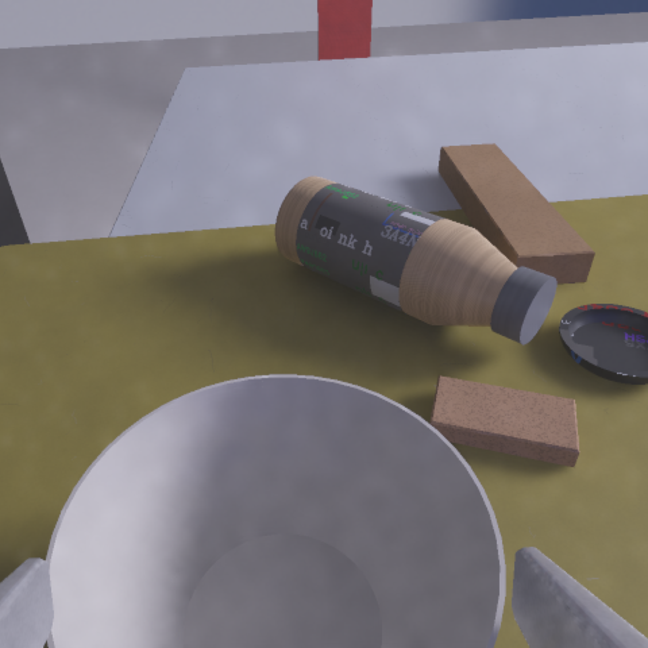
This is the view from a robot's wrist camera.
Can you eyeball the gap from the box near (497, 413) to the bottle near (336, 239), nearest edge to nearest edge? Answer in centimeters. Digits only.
2.2
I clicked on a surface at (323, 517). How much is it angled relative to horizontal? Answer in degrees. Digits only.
51
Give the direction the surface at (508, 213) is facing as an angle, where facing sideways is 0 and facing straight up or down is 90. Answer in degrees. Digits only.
90
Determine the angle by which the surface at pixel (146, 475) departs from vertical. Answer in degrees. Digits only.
20
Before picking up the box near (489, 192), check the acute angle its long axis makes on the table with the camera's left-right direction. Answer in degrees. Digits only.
85
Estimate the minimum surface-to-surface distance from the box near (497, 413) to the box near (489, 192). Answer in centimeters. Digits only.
8.5
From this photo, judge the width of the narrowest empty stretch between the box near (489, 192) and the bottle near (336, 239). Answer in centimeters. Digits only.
2.2
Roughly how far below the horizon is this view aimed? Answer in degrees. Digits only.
37
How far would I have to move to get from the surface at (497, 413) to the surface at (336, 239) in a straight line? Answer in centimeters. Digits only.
10.8
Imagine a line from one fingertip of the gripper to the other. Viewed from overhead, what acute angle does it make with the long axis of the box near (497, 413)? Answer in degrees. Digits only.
19
